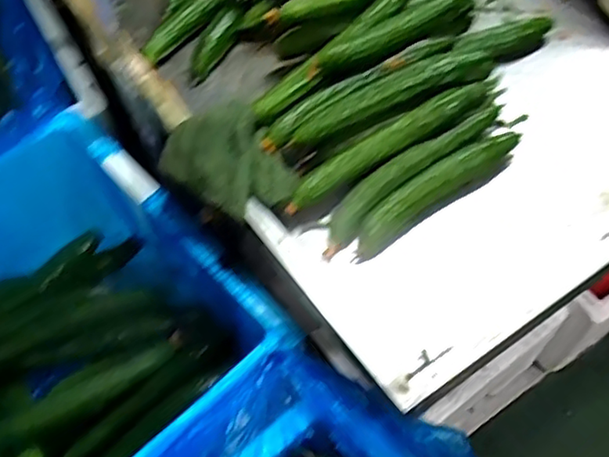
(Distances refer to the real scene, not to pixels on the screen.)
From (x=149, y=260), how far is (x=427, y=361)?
0.461m

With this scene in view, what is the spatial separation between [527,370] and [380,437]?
697 millimetres

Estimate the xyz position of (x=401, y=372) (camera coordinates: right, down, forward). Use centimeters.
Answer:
(8.4, 12.4, 53.7)

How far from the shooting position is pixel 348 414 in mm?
569

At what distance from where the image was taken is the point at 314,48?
73.8cm

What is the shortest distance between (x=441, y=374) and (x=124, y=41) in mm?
526

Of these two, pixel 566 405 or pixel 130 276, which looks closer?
pixel 130 276

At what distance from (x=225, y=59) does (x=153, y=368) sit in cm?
38.9

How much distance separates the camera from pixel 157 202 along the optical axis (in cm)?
73.0

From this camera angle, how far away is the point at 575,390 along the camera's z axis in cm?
135.1

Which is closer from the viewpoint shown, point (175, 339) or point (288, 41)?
point (288, 41)

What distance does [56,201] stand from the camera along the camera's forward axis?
0.875m

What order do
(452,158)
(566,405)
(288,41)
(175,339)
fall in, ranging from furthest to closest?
(566,405) > (175,339) > (288,41) > (452,158)

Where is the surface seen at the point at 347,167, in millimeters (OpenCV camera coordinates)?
(43, -61, 617)

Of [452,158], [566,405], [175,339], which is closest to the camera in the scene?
[452,158]

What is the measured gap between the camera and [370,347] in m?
0.550

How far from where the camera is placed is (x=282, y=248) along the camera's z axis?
601 millimetres

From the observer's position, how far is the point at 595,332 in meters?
1.108

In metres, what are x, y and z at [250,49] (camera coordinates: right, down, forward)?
(-0.067, -0.222, 0.771)

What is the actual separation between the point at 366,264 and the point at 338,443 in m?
0.169

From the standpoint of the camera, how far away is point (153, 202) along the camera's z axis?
2.390 feet

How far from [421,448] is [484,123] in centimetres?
33.8

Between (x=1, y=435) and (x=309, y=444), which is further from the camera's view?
(x=1, y=435)
